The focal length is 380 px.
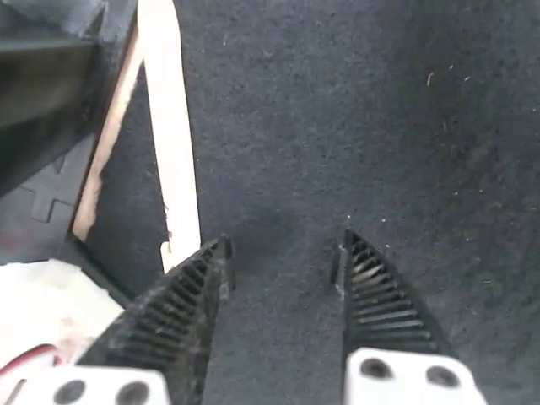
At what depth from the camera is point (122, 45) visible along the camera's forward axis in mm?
116

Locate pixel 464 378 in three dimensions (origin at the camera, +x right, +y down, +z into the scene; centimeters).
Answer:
(3.7, 3.5, 7.5)

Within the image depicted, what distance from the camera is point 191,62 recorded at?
0.119 metres

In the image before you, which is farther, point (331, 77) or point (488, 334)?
point (488, 334)

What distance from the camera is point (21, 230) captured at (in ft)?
0.444

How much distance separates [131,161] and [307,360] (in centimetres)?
11.1

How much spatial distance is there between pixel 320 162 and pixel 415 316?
0.194ft

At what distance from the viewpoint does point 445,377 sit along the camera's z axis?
0.254 feet

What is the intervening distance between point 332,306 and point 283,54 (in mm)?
99

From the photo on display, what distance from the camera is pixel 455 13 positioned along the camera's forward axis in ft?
0.369

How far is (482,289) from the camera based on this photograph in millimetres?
155

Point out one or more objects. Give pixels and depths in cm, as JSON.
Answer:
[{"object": "pale wooden strip", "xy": [169, 126], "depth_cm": 12.8}]

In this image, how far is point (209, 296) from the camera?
11.1 centimetres

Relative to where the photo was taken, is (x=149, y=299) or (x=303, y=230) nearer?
(x=149, y=299)

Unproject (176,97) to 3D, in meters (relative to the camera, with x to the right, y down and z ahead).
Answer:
(-0.032, -0.034, 0.124)

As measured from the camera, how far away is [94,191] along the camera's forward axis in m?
0.136

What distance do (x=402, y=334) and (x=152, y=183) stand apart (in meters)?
0.095
